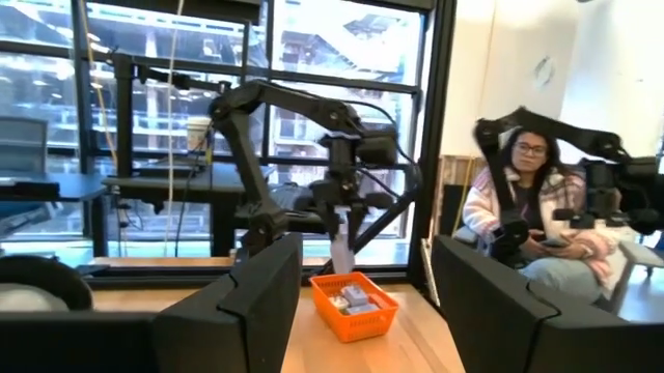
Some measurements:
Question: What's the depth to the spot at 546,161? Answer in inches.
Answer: 55.0 inches.

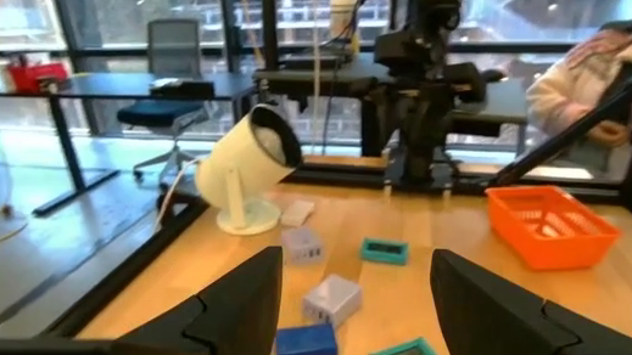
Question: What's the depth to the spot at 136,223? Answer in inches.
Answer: 95.6 inches.

